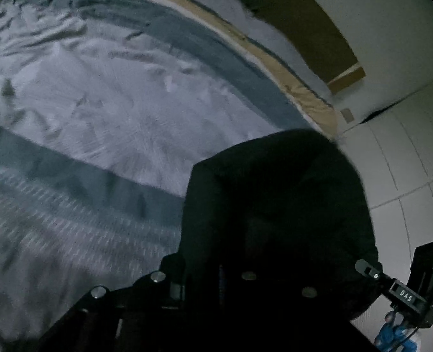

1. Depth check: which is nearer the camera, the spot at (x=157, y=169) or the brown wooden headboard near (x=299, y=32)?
The spot at (x=157, y=169) sits closer.
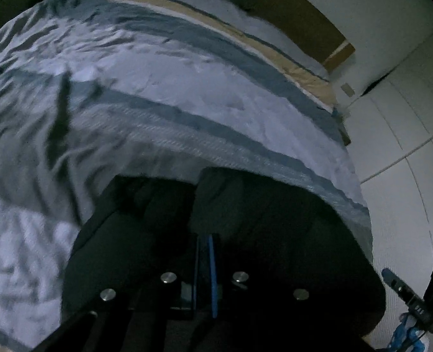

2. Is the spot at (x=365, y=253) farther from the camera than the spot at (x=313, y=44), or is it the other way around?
Probably the spot at (x=313, y=44).
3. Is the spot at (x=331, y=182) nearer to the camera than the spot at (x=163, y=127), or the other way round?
Closer: the spot at (x=163, y=127)
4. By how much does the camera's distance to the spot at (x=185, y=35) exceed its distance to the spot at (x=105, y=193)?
The spot at (x=185, y=35) is farther by 397 millimetres.
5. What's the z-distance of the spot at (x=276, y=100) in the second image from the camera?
It's 655 millimetres away.
